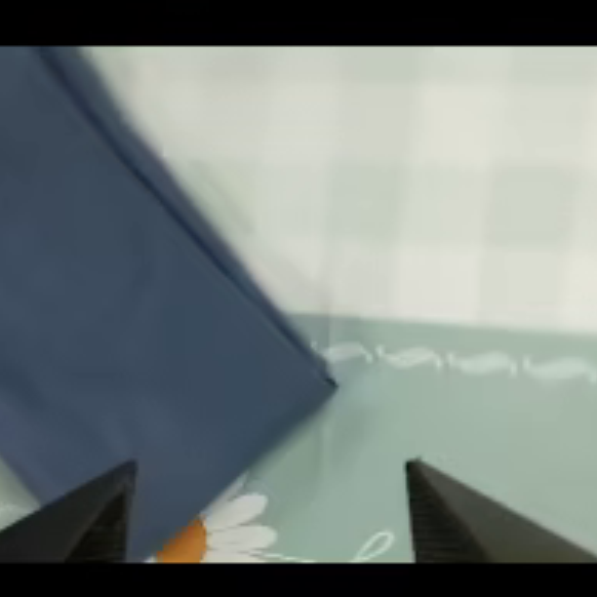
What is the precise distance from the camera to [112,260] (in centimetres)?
41.2

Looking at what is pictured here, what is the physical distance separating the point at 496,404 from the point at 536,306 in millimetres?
53

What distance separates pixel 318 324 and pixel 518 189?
0.402 feet

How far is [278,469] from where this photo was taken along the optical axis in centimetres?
39.8

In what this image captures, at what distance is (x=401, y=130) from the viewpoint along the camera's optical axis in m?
0.373

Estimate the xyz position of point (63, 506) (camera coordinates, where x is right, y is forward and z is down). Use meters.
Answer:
(-0.053, 0.154, 0.047)

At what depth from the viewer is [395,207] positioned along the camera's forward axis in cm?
37.5

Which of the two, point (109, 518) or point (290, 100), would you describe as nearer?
point (109, 518)

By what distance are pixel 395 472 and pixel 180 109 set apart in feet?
0.774

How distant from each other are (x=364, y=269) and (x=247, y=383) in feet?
0.296

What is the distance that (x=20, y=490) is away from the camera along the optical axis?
1.488 feet

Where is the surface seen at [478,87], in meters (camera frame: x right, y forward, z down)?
(0.089, 0.362, -0.104)

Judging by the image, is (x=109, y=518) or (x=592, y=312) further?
(x=592, y=312)

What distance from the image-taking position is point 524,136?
0.356 m

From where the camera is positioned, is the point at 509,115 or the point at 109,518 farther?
the point at 509,115

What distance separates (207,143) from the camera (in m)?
0.403

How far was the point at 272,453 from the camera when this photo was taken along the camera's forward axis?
15.77 inches

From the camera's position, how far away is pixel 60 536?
137 mm

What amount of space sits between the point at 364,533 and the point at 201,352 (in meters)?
0.136

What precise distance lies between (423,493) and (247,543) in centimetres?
25.3

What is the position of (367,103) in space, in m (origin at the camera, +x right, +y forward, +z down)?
(0.036, 0.377, -0.102)
